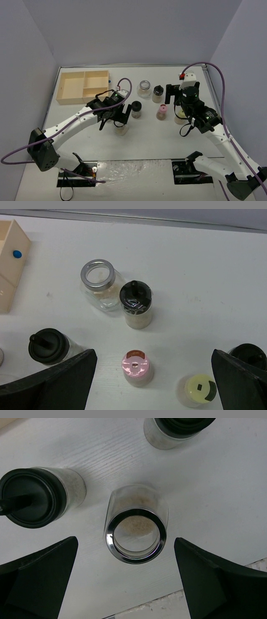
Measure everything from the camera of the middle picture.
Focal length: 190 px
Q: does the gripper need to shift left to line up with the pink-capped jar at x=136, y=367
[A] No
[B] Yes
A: B
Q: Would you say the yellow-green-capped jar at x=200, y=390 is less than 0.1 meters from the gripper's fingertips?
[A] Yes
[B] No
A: B
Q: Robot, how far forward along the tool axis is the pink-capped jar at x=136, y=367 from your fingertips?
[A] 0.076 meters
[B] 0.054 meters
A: A
